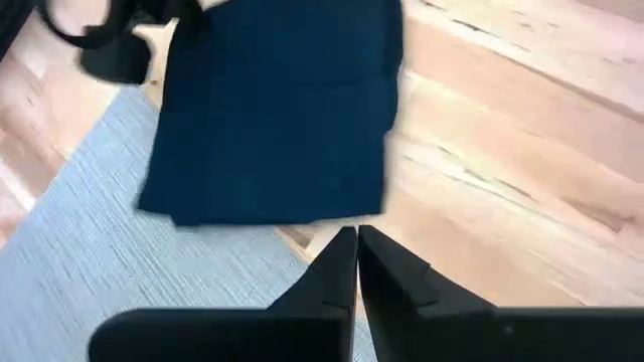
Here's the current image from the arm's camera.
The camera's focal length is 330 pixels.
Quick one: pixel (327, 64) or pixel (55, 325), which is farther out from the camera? pixel (55, 325)
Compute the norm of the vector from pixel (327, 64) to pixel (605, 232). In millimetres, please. approx. 246 mm
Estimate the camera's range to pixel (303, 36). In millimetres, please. approx. 307 mm
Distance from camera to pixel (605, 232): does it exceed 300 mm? no
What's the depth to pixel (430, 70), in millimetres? approx. 269 mm
